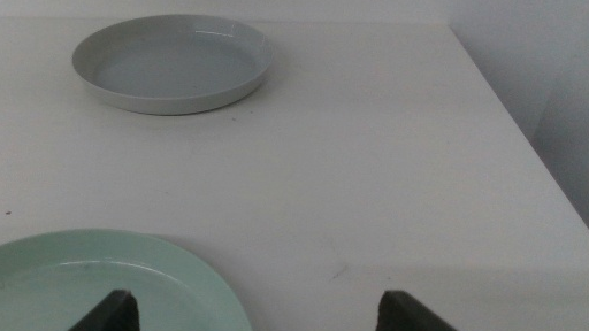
Operator: Someone directly behind the camera, looking where it looks, wants to face the grey bowl at (171, 63). Should they turn right or left? Format: JSON
Robot: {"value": "left"}
Operator: From which side should air be blown at the green bowl at (37, 313) to move it away from the photo's middle, right or left? Format: JSON
Robot: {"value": "right"}
